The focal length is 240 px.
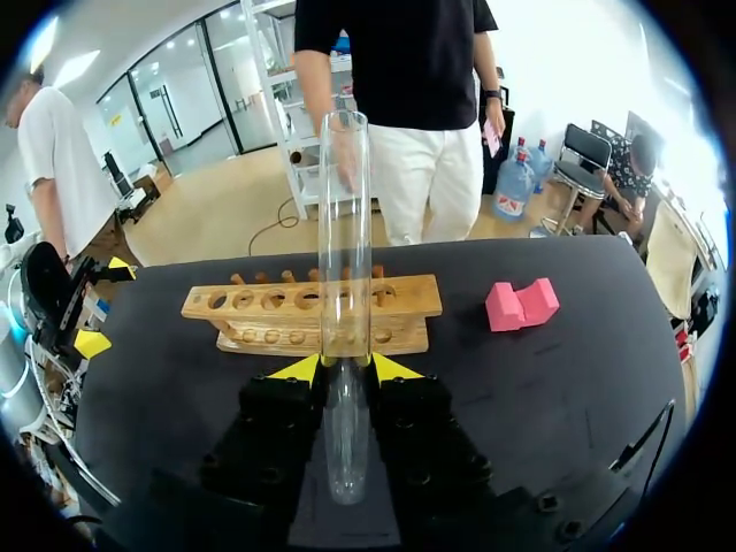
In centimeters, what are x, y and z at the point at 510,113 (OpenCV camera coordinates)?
(103.9, -103.0, 111.6)

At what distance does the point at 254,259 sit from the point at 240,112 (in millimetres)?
3482

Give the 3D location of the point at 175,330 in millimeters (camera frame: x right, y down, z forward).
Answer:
(-260, 91, 277)

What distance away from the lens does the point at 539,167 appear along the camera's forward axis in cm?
136.9

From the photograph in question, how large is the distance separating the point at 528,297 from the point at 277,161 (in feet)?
9.16

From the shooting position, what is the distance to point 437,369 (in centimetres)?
21.9

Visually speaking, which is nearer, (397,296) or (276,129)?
(397,296)

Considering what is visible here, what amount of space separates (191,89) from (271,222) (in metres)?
3.75

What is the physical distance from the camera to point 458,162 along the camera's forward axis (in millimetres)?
624

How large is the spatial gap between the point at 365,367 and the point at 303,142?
4.585 ft

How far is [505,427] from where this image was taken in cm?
16.3

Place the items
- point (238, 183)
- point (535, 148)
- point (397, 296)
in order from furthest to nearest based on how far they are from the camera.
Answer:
point (238, 183) → point (535, 148) → point (397, 296)

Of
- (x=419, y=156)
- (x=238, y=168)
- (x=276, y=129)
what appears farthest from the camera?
(x=238, y=168)

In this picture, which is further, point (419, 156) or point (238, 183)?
point (238, 183)

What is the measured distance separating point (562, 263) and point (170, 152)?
5.28m

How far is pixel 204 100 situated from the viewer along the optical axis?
118.15 inches

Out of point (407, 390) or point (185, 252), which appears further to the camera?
point (185, 252)

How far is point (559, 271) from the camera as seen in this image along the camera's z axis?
0.877ft

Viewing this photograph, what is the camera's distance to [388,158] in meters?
0.62

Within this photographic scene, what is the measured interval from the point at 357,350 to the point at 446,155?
2.275 ft

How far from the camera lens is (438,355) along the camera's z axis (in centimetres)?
22.8

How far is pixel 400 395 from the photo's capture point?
2.81 inches

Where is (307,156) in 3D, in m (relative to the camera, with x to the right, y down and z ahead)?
(-0.291, -0.708, 1.418)
